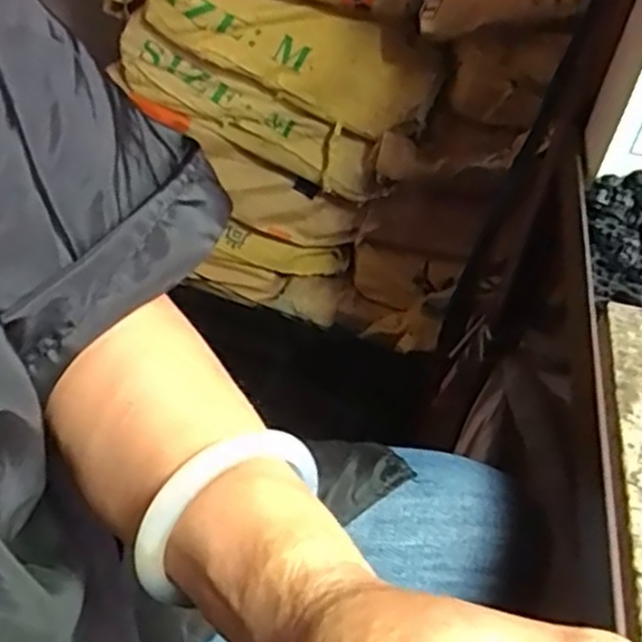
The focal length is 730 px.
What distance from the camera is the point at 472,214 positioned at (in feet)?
3.749

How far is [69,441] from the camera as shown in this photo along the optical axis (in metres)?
0.281

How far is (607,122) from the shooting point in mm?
508

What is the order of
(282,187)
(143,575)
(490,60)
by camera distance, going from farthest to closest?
(282,187)
(490,60)
(143,575)

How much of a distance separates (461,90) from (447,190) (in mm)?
161

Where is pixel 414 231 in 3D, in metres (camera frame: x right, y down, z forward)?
(0.157, -0.153, 1.212)

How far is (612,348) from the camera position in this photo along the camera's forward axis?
38.7 centimetres

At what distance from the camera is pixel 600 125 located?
0.516m

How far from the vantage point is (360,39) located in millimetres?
1039

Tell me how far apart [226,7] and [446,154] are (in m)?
0.383

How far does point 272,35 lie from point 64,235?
87.2 cm

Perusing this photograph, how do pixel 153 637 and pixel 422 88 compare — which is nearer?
pixel 153 637

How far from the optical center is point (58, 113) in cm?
26.7

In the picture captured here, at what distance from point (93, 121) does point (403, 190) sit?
0.928 m

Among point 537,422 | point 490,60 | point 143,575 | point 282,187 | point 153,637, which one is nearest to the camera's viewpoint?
point 143,575

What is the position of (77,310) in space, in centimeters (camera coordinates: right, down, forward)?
(-9.1, -0.5, 27.1)

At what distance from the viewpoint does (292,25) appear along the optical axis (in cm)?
103.2

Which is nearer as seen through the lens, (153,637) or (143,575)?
(143,575)

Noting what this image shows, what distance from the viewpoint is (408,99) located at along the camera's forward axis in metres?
1.028

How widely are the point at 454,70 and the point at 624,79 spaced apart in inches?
22.28

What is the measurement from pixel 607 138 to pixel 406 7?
56.9cm

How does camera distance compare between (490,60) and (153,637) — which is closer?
(153,637)

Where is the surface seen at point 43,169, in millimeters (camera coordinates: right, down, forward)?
(-101, -56, 261)
